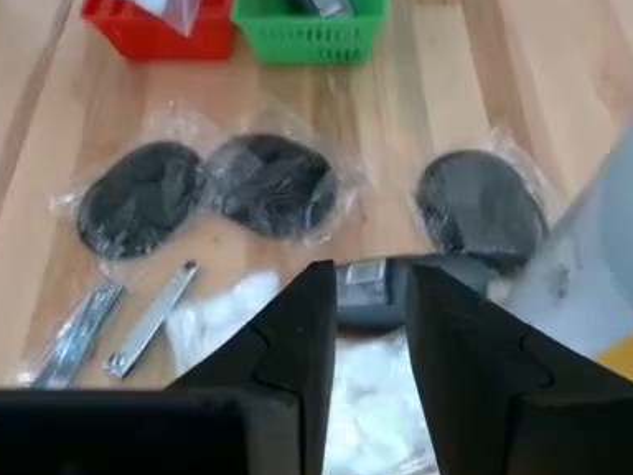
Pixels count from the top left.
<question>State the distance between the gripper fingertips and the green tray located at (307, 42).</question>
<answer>326 millimeters</answer>
